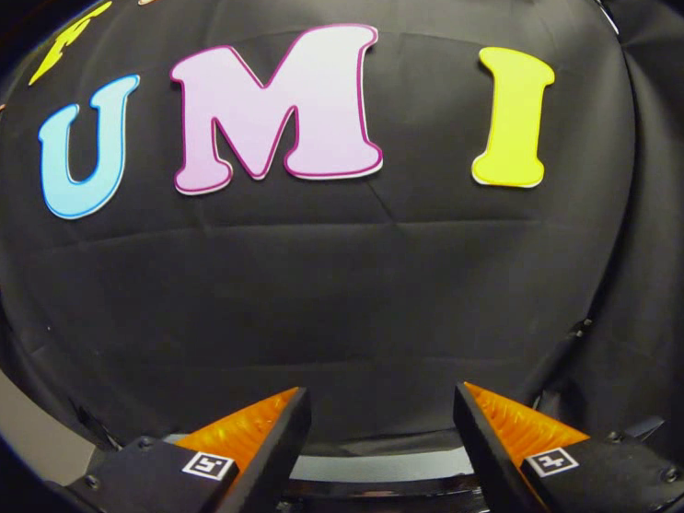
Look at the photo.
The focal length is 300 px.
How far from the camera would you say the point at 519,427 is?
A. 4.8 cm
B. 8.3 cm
B.

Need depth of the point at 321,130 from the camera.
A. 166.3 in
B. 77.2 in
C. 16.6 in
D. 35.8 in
C.

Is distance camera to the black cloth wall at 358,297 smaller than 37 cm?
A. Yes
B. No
B.

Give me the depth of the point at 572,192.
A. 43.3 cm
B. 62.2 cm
A.

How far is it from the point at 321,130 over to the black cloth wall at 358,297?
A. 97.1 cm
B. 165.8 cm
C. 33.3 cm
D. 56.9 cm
C.

